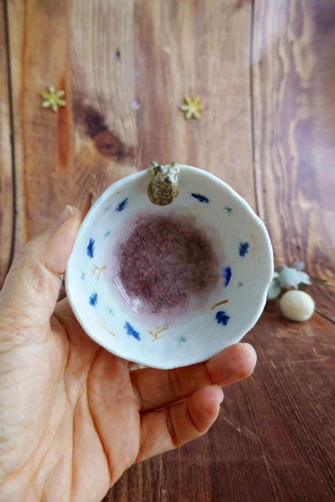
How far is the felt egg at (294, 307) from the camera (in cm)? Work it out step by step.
Edges: (279, 305), (314, 305)
True size ~ 4.4 cm
Size in the image = 314 - 279 = 35 px
Focal length ~ 350 px
Depth = focal length * true size / size in the image = 350 * 4.4 / 35 = 44.0 cm
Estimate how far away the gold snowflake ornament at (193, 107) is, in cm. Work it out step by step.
Edges: (179, 107), (203, 107)
True size ~ 3.7 cm
Size in the image = 203 - 179 = 24 px
Depth = focal length * true size / size in the image = 350 * 3.7 / 24 = 54.0 cm
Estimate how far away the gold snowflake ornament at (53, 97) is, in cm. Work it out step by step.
Edges: (52, 86), (52, 111)
True size ~ 4.0 cm
Size in the image = 111 - 86 = 25 px
Depth = focal length * true size / size in the image = 350 * 4.0 / 25 = 56.0 cm
